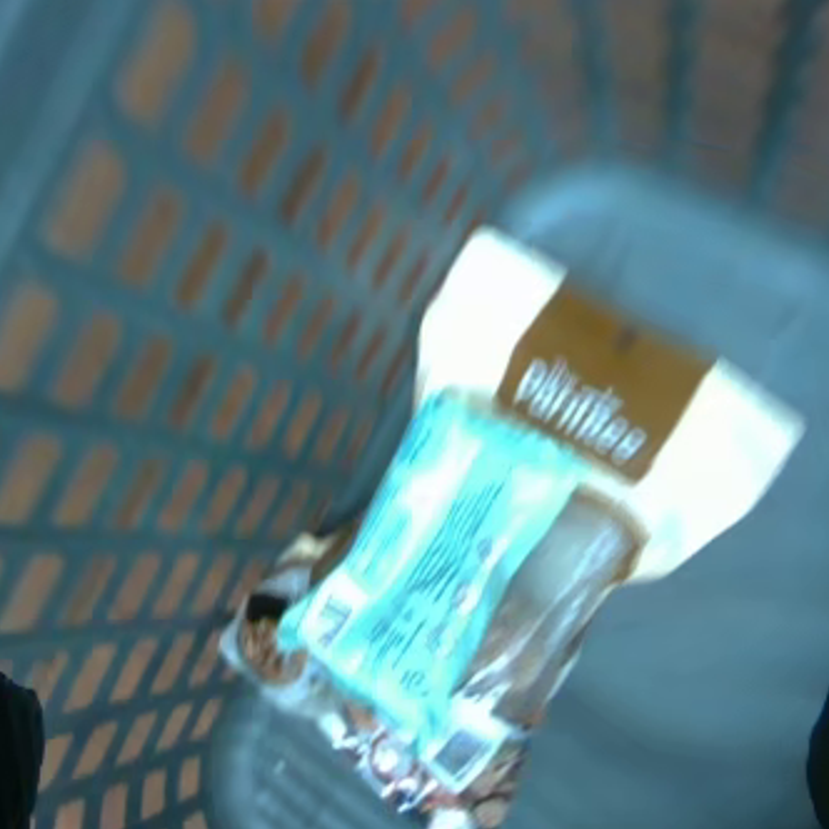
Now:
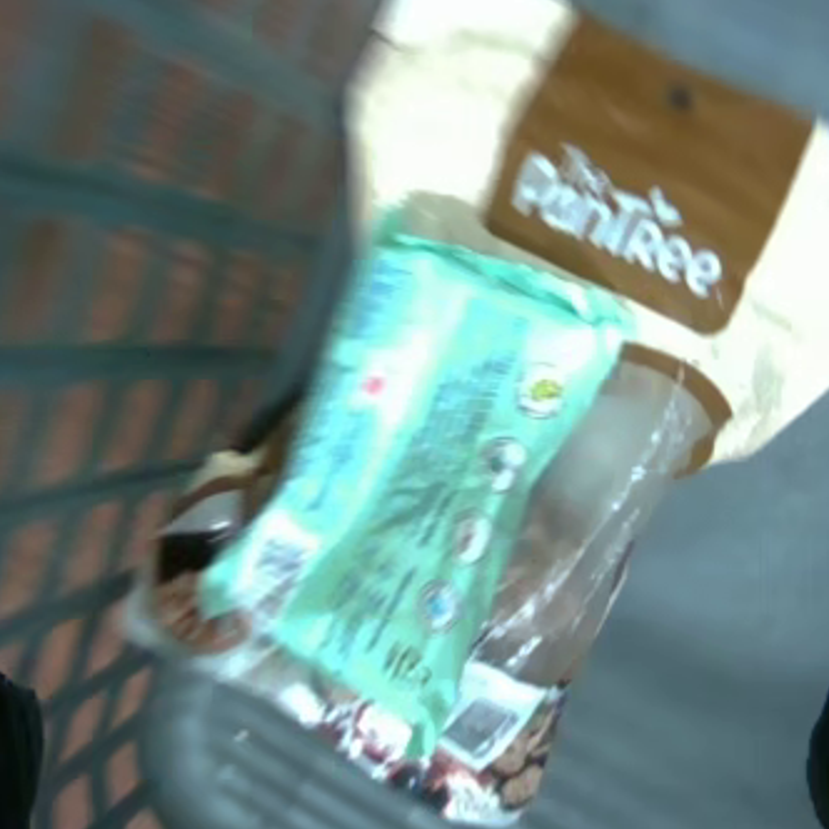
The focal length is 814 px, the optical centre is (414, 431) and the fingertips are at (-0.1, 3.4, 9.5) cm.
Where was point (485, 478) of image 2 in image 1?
[478, 562]
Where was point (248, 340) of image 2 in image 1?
[335, 464]
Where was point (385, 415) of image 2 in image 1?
[419, 517]
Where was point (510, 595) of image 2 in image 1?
[490, 650]
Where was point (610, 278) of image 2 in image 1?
[572, 441]
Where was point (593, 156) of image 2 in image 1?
[572, 363]
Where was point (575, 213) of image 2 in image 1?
[556, 397]
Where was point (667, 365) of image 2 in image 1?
[604, 502]
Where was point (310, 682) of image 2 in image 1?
[342, 712]
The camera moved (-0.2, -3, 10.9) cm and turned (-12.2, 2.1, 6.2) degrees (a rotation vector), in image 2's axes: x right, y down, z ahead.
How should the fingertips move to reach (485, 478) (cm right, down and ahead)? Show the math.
Same point in image 1: (478, 562)
Lens distortion: small
With the camera's turn undone = (478, 562) rotated by (12.2, -2.1, -6.2) degrees = (452, 382)
Disparity in y = 382 − 478 = -96 px
Pixels from centre = 382 − 431 = -49 px
Depth = (focal length × move down − pixels from centre × move ahead) ÷ disparity = (814 × (-3) − (-49) × 10.9) ÷ (-96) = (-2442 − (-534.1)) ÷ (-96) = -1907.9 ÷ (-96) = 19.9 cm
Right of the camera = (x − centre x) × depth ÷ focal length = (485 − 414) × 19.9 ÷ 814 = 1.7 cm
Down from the camera = (y − centre y) × depth ÷ focal length = (478 − 431) × 19.9 ÷ 814 = 1.1 cm
From the fingertips = (right, down, depth) − fingertips = (1.7, 1.1, 19.9) − (-0.1, 3.4, 9.5) = (1.8, -2.3, 10.4) cm
Would the fingertips close on that exact spot? no
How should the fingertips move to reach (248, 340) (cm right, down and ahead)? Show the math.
Same point in image 1: (335, 464)
Lens distortion: small
With the camera's turn undone = (335, 464) rotated by (12.2, -2.1, -6.2) degrees = (298, 300)
Disparity in x = 298 − 248 = 50 px
Pixels from centre = 298 − 414 = -116 px
Depth = (focal length × move right − pixels from centre × move ahead) ÷ disparity = (814 × (-0.2) − (-116) × 10.9) ÷ 50 = (-162.8 − (-1264.4)) ÷ 50 = 1101.6 ÷ 50 = 22.0 cm
Right of the camera = (x − centre x) × depth ÷ focal length = (248 − 414) × 22.0 ÷ 814 = -4.5 cm
Down from the camera = (y − centre y) × depth ÷ focal length = (340 − 431) × 22.0 ÷ 814 = -2.5 cm
From the fingertips = (right, down, depth) − fingertips = (-4.5, -2.5, 22.0) − (-0.1, 3.4, 9.5) = (-4.4, -5.9, 12.5) cm
Would the fingertips close on that exact spot? no
